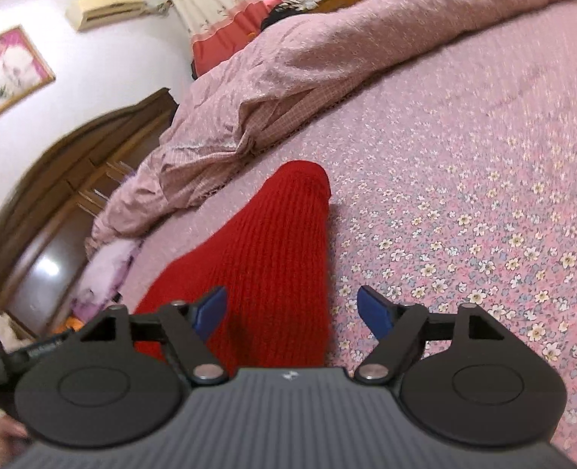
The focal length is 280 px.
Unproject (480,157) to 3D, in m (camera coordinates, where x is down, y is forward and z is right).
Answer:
(-0.071, 0.215, 0.183)

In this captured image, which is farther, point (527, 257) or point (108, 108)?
point (108, 108)

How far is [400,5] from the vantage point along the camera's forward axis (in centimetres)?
38.0

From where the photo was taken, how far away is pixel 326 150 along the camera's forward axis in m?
0.438

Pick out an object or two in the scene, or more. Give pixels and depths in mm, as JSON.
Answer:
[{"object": "wooden headboard", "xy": [60, 186], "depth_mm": 1090}, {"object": "bare sheet", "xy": [457, 224], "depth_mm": 194}]

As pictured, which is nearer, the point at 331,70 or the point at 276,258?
the point at 276,258

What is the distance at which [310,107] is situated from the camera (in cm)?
54.8

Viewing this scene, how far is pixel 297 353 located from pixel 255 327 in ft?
0.093

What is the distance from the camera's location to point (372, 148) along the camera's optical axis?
35.3 cm

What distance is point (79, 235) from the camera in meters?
1.047

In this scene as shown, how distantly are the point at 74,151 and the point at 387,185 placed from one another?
1635 millimetres

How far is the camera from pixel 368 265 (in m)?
0.230

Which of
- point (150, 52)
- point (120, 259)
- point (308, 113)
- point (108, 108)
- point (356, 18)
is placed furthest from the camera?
point (150, 52)

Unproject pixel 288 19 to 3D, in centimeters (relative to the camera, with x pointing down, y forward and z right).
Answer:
(-95.4, 99.1, -0.2)

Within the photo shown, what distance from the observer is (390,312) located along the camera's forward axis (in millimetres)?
93

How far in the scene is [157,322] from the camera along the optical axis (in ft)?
0.269

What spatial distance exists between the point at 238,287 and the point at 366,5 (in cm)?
59.7

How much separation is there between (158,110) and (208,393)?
2.170 metres
